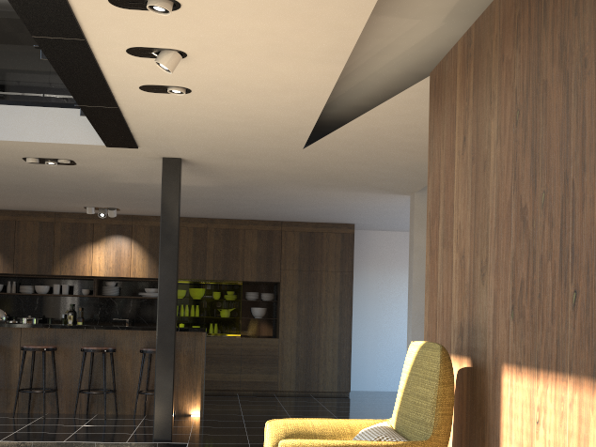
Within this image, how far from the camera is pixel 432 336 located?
4.71 m

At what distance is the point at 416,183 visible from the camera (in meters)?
9.13

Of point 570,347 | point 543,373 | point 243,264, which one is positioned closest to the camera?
point 570,347

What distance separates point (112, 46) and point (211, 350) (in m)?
8.43

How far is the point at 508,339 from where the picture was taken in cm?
348

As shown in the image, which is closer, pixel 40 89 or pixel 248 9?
pixel 248 9

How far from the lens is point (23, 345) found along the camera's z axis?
31.7 ft

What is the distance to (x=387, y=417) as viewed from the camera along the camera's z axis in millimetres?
10062

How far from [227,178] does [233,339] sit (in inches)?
166

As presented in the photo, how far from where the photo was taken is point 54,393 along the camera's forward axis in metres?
9.64

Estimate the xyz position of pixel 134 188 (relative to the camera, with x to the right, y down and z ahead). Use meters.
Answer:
(-1.95, -0.42, 10.09)

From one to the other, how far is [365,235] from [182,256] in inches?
124

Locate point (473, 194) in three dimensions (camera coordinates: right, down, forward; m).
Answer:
(0.86, -0.14, 4.08)

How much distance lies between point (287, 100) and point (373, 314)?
8.50 metres

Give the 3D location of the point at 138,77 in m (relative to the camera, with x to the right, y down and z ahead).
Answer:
(-1.01, -0.92, 5.40)

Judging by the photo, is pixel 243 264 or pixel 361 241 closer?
pixel 243 264

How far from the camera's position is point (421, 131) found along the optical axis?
6.66 meters

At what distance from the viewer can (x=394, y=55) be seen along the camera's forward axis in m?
5.82

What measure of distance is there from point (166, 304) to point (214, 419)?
2.17 metres

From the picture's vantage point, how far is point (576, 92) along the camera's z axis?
2.93 meters

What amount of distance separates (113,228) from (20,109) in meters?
5.34

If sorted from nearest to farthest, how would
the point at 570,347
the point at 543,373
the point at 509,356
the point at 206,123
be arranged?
the point at 570,347
the point at 543,373
the point at 509,356
the point at 206,123

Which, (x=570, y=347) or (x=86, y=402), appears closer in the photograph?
(x=570, y=347)
